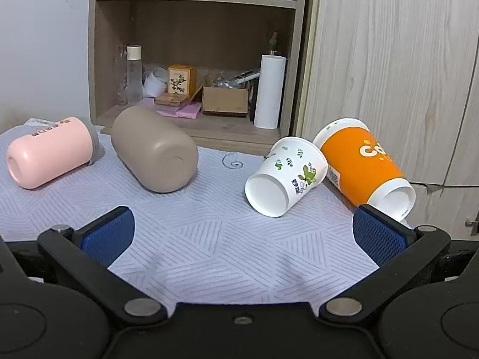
The distance from the camera to the orange cup seen at (361, 170) is 35.9 cm.
The physical length of the white patterned paper cup seen at (295, 166) comes to roughly 9.9 cm.
A gripper closing on the white patterned paper cup seen at (295, 166) needs an opening of about 5.7 cm.
